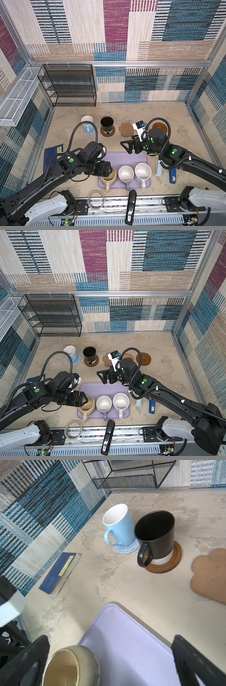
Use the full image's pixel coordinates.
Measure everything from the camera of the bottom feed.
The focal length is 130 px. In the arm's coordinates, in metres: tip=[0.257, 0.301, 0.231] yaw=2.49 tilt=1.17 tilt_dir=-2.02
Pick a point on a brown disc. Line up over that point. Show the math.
Brown disc: pixel (174, 558)
Spot straight below the gripper: (157, 663)
Offset right in the picture: about 0.096 m
Offset up in the picture: about 0.212 m
Picture right, in the arm's axes = (cos(yaw), sin(yaw)) = (cos(2.49), sin(2.49)) = (-0.795, 0.606)
Picture up, in the arm's axes = (-sin(yaw), cos(yaw)) = (-0.606, -0.795)
Move = offset right * picture right + offset up * picture up = 0.096 * (-0.795, 0.606) + 0.212 * (-0.606, -0.795) = (-0.205, -0.110) m
New position = tip + move = (0.257, 0.301) + (-0.205, -0.110) = (0.052, 0.191) m
Distance to move = sqrt((-0.205)^2 + (-0.110)^2) = 0.233 m
Lined up to begin with (within 0.02 m)? 0.233 >= 0.02, so no
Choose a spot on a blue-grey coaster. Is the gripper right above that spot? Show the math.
Blue-grey coaster: pixel (127, 549)
Spot straight below the gripper: (157, 663)
Offset right in the picture: about -0.025 m
Offset up in the picture: about 0.300 m
Picture right, in the arm's axes = (cos(yaw), sin(yaw)) = (cos(2.49), sin(2.49)) = (-0.795, 0.606)
Picture up, in the arm's axes = (-sin(yaw), cos(yaw)) = (-0.606, -0.795)
Move = offset right * picture right + offset up * picture up = -0.025 * (-0.795, 0.606) + 0.300 * (-0.606, -0.795) = (-0.162, -0.254) m
New position = tip + move = (0.257, 0.301) + (-0.162, -0.254) = (0.095, 0.047) m
Distance to move = sqrt((-0.162)^2 + (-0.254)^2) = 0.301 m
Lined up (within 0.02 m)? 0.301 >= 0.02, so no
